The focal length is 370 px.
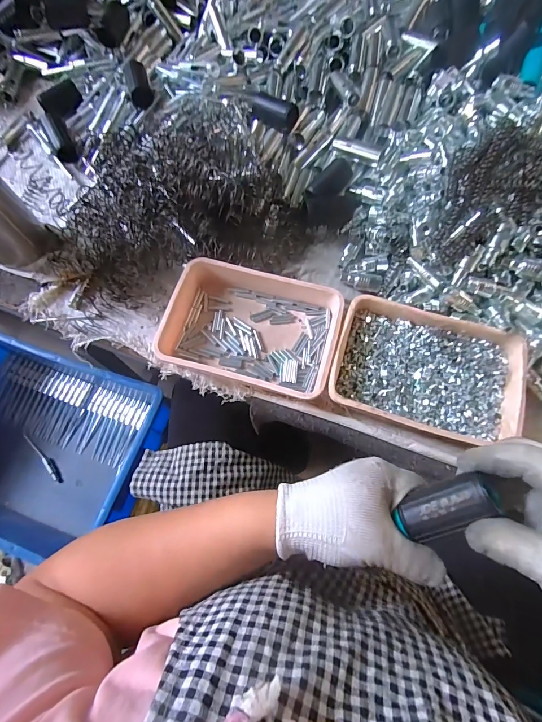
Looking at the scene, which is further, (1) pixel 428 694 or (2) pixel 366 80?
(2) pixel 366 80

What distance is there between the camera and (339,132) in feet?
1.749

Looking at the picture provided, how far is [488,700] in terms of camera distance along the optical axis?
0.748 ft

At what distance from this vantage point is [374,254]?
487 millimetres

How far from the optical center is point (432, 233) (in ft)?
1.447

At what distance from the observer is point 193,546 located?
0.921 ft

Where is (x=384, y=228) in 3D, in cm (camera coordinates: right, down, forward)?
(14.9, -17.3, 47.9)

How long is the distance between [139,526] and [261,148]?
1.617 ft

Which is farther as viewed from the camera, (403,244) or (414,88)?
(414,88)

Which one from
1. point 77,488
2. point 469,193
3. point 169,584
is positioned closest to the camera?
point 169,584

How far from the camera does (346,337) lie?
1.421ft

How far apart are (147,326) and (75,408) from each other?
395 mm

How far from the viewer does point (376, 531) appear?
0.833 ft

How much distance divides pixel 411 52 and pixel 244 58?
0.258m

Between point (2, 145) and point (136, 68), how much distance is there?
241 millimetres

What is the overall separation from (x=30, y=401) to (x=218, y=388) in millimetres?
528

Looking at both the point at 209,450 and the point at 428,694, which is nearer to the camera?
the point at 428,694

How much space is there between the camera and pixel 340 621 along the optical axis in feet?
0.851

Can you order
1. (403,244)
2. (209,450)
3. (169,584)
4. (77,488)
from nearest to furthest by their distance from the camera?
1. (169,584)
2. (403,244)
3. (209,450)
4. (77,488)

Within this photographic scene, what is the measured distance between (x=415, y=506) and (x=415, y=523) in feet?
0.036

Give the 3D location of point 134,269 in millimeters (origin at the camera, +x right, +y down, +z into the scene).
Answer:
(-176, -119, 481)

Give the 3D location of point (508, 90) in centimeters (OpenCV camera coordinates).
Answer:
(30.7, -35.0, 46.8)

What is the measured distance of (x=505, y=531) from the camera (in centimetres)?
22.8
